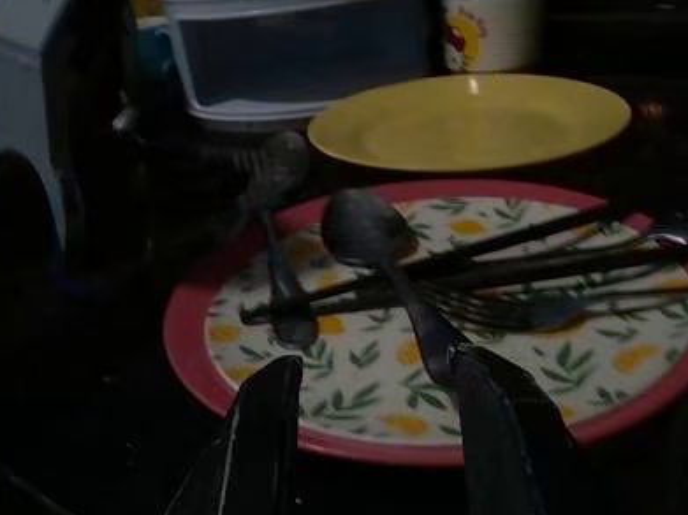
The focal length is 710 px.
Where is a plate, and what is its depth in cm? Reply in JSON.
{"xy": [467, 122], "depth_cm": 51.2}
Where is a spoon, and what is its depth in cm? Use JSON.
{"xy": [365, 231], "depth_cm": 33.1}
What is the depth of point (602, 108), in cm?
45.8
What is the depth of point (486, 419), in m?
0.090
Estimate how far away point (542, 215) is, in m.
0.335
